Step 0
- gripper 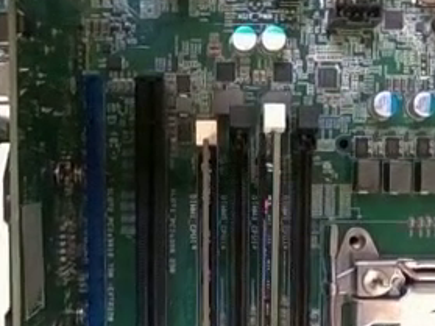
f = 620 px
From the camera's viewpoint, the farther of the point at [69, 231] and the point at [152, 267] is the point at [152, 267].
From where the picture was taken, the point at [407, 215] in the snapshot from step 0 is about 20.2 cm away.
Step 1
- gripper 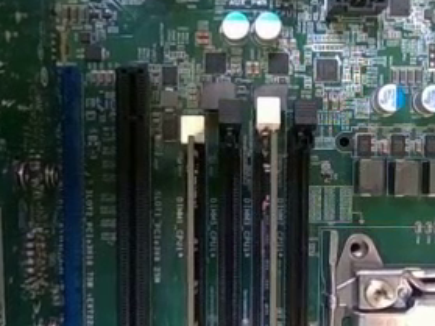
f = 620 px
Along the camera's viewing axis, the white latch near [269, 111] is 16.1 cm out.
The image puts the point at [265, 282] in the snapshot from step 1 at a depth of 18.1 cm.
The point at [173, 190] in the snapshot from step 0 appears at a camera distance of 20.2 cm.
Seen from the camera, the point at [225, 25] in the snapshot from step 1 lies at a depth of 17.9 cm.
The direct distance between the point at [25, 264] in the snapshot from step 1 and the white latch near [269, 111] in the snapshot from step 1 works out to 7.2 cm.
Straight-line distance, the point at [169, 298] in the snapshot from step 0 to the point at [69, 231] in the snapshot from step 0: 4.7 cm.
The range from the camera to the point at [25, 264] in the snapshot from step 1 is 14.4 cm.
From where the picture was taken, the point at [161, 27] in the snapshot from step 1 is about 18.7 cm away.
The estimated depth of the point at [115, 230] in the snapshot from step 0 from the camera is 20.2 cm.
